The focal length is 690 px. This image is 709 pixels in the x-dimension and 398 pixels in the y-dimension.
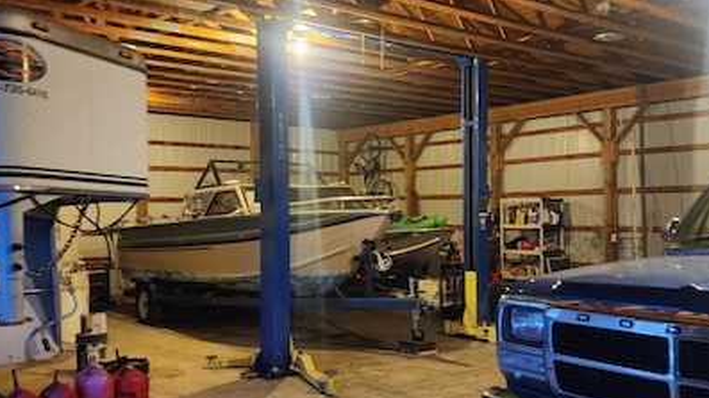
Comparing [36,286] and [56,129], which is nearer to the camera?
[56,129]

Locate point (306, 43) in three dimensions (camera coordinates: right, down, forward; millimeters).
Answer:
(-632, -2082, 9537)

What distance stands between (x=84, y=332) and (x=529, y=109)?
1019 centimetres

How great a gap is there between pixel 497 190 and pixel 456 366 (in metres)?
8.67

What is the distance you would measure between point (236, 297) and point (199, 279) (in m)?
0.72

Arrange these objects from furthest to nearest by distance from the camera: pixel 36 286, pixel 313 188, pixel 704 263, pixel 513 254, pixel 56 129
pixel 513 254 → pixel 313 188 → pixel 36 286 → pixel 56 129 → pixel 704 263

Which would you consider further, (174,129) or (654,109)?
(174,129)

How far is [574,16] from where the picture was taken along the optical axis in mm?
7677

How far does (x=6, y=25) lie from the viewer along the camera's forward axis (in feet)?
14.5

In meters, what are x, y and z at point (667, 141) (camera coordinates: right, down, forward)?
(5.47, -1.00, 11.83)

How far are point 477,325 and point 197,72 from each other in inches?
247

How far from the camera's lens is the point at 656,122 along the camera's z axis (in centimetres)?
1198

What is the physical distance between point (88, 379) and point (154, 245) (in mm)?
5468

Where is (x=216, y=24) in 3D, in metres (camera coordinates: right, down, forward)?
(-1.67, -2.14, 8.80)

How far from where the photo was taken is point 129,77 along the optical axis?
5.32 meters

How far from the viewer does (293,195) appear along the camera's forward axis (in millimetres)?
10364

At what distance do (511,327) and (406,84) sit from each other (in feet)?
31.8

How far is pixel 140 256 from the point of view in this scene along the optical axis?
1080 centimetres

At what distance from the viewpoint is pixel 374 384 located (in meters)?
6.20

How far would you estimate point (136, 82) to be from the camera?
5.41 metres

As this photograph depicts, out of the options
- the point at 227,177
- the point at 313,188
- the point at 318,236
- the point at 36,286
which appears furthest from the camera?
the point at 227,177

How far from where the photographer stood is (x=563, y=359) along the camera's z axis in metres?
2.66
